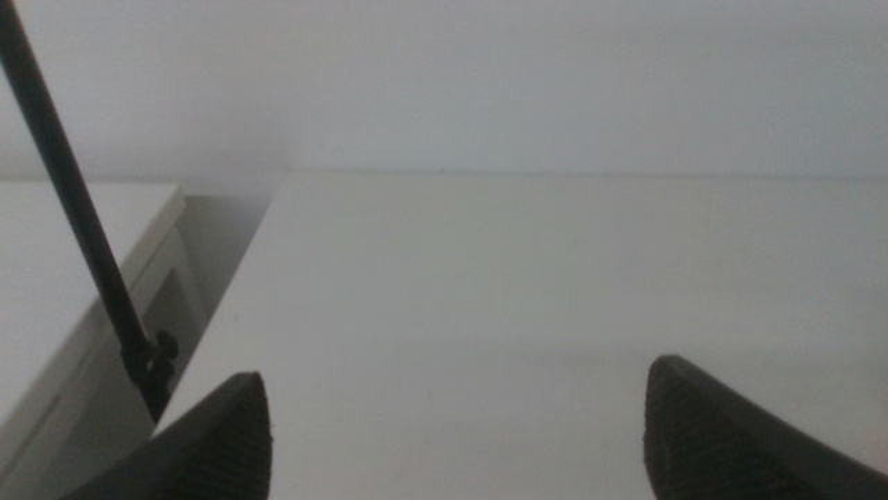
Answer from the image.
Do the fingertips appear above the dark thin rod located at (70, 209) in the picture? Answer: No
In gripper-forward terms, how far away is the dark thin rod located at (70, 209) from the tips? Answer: 32.7 cm
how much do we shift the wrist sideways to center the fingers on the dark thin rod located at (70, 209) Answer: Left 26.6 cm
